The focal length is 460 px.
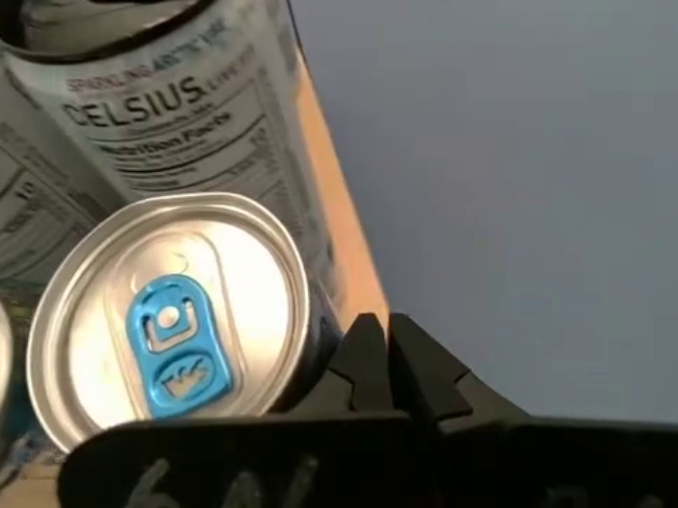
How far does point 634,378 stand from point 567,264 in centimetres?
6.2

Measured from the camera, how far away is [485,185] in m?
0.271

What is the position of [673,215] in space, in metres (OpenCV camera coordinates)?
(0.175, -0.020, 0.232)

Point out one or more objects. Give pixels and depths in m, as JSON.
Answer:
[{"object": "blue-tabbed can", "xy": [173, 318], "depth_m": 0.091}]

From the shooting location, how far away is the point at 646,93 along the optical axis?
279 millimetres

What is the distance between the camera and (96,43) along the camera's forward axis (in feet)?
0.274

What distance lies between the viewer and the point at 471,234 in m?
0.255

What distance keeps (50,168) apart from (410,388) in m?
0.108

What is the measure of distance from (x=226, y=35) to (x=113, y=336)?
0.214 feet

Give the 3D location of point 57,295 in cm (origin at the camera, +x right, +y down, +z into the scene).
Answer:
(-6.0, 0.9, 9.7)

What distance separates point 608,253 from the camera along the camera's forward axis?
0.230 meters

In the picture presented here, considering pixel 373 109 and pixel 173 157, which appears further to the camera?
pixel 373 109

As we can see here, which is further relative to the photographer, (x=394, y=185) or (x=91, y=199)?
(x=394, y=185)

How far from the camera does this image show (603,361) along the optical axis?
0.204 meters

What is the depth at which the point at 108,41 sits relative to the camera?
0.271ft

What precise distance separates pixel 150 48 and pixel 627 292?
22.8 centimetres

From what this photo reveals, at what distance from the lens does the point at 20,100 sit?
10.9cm

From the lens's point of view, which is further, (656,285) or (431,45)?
(431,45)
